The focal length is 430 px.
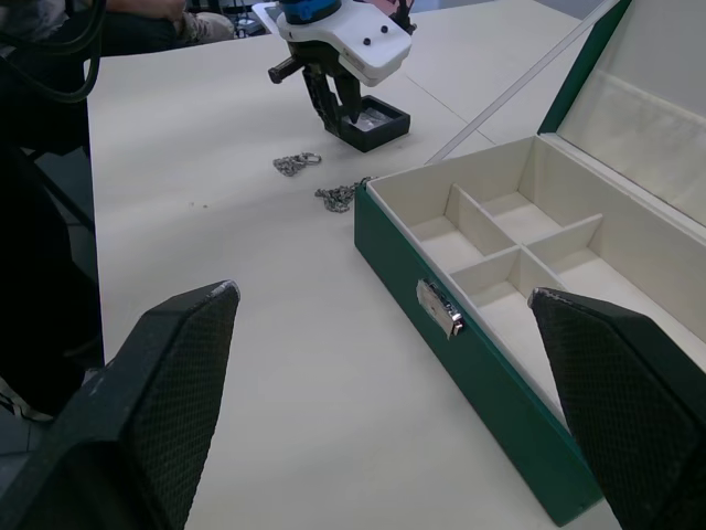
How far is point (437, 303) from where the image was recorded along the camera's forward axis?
238 mm

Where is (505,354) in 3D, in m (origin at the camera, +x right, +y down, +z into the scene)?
(0.075, 0.045, 0.209)

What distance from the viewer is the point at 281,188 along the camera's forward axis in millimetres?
401

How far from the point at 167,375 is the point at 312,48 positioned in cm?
34.2

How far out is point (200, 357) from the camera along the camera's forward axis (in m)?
0.08

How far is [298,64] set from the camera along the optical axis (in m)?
0.37

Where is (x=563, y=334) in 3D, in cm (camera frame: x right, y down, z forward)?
(4.4, 1.5, 9.0)

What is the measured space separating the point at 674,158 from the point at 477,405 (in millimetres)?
215

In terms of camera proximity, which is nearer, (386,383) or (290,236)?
(386,383)

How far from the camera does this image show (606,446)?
0.07 metres

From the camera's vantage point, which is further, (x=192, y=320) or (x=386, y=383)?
(x=386, y=383)

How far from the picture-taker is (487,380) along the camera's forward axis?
0.744 feet

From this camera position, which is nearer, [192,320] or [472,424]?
[192,320]

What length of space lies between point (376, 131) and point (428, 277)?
0.23 meters

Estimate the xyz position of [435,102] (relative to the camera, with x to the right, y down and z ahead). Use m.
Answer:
(0.101, -0.198, 0.525)

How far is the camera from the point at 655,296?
296 mm

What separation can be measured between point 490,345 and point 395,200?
0.15m

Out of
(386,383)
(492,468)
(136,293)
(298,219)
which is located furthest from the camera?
(298,219)

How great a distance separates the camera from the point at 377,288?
0.31 metres

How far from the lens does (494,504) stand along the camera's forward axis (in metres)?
0.21

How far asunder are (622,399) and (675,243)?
0.873ft

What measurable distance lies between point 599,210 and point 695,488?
0.31 metres

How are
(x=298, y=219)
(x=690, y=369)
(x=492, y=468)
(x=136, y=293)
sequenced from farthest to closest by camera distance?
1. (x=298, y=219)
2. (x=136, y=293)
3. (x=492, y=468)
4. (x=690, y=369)
